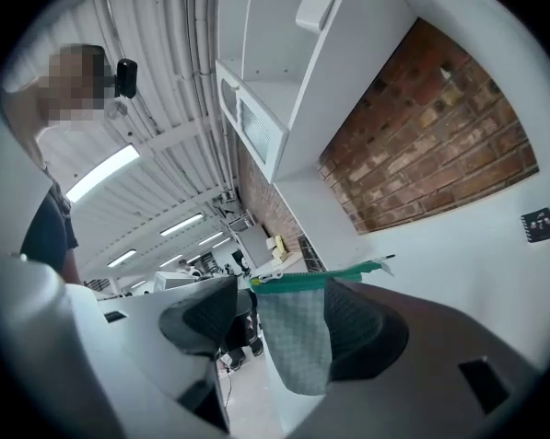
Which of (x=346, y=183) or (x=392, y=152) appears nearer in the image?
(x=392, y=152)

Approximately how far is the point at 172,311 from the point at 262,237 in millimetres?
2759

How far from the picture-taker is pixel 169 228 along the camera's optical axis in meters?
3.383

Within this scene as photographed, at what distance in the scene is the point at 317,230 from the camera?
1.948 feet

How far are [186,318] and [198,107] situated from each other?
1.760 m

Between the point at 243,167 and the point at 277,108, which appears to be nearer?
the point at 277,108

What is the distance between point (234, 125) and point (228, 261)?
502.8 cm

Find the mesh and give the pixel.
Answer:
(296, 333)

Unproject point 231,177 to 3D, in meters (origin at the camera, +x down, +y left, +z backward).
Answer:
(-0.837, 0.866, -2.643)

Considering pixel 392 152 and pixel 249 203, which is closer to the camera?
pixel 392 152

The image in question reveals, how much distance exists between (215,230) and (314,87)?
5317mm

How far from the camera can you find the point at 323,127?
39.2 centimetres

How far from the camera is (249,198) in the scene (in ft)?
9.479

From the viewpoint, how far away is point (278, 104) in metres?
0.364

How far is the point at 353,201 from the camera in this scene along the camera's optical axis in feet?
2.111

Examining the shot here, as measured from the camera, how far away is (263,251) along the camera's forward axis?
2.712 meters

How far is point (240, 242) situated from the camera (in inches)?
107.44

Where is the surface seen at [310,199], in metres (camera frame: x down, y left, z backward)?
(-0.093, -0.161, -0.623)
